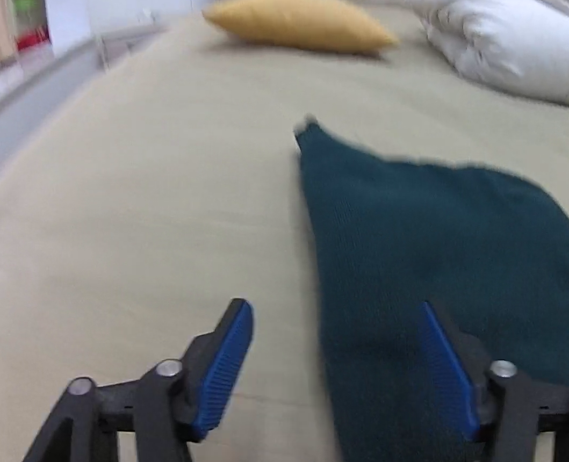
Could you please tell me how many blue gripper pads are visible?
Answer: There are two blue gripper pads visible.
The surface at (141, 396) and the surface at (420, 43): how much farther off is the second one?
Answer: approx. 0.732m
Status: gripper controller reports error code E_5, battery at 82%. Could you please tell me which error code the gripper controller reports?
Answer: Error code E_5.
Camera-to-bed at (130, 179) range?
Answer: approx. 0.298m
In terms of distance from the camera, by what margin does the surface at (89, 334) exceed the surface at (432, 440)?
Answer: approx. 0.054m
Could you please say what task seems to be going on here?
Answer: The gripper seems to be about to handle or fold a piece of cloth.
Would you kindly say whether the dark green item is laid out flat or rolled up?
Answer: It is laid out mostly flat.
